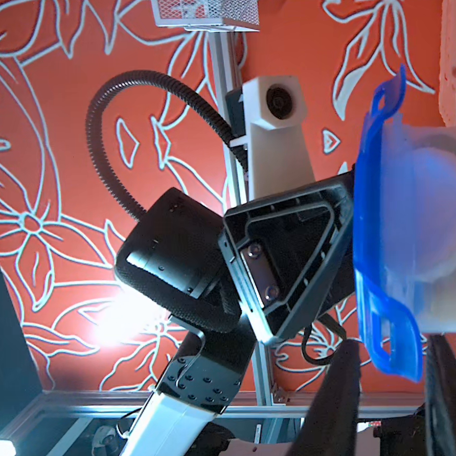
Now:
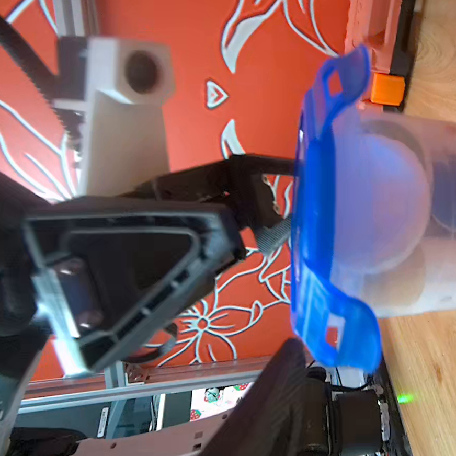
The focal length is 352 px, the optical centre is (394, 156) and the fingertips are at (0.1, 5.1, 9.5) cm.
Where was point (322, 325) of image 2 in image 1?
[378, 331]
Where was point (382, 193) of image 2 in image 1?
[431, 204]
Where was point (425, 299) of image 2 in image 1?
out of view
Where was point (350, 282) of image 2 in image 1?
[399, 289]
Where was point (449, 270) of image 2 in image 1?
out of view
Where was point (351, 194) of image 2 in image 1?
[393, 204]
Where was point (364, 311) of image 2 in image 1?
[410, 319]
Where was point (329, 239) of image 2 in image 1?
[376, 247]
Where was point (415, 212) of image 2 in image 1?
out of view
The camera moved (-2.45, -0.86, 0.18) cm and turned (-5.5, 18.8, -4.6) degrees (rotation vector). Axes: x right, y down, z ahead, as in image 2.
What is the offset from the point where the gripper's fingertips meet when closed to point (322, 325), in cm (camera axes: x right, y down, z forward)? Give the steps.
Match in image 1: (378, 331)
Lens distortion: small
Without the rotation = (378, 331) rotated by (5.5, -18.8, 4.6) degrees = (246, 295)
Parallax in x = 246 - 322 = -76 px
Pixels from centre = 246 - 394 = -148 px
Depth = (focal length · move right - pixels from centre · move ahead) / parallax = (352 · (-2.45) - (-148) · 0.18) / (-76) = (-862.4 - (-26.64)) / (-76) = -835.76 / (-76) = 11.0 cm
Right of the camera ≈ -2.2 cm
Down from the camera ≈ 4.9 cm
Offset = (right, down, depth) - fingertips = (-2.2, 4.9, 11.0) - (0.1, 5.1, 9.5) = (-2.3, -0.2, 1.5) cm
Would the fingertips close on that exact spot? maybe
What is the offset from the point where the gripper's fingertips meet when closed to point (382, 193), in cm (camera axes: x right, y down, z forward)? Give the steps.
Match in image 1: (431, 204)
Lens distortion: small
Without the rotation = (431, 204) rotated by (5.5, -18.8, 4.6) degrees = (312, 168)
Parallax in x = 312 - 382 = -70 px
Pixels from centre = 312 - 394 = -82 px
Depth = (focal length · move right - pixels from centre · move ahead) / parallax = (352 · (-2.45) - (-82) · 0.18) / (-70) = (-862.4 - (-14.76)) / (-70) = -847.64 / (-70) = 12.1 cm
Right of the camera = (x - centre x) · depth / focal length = (382 - 394) · 12.1 / 352 = -0.4 cm
Down from the camera = (y - centre y) · depth / focal length = (193 - 156) · 12.1 / 352 = 1.3 cm
Offset = (right, down, depth) - fingertips = (-0.4, 1.3, 12.1) - (0.1, 5.1, 9.5) = (-0.5, -3.8, 2.6) cm
Would the fingertips close on that exact spot? no
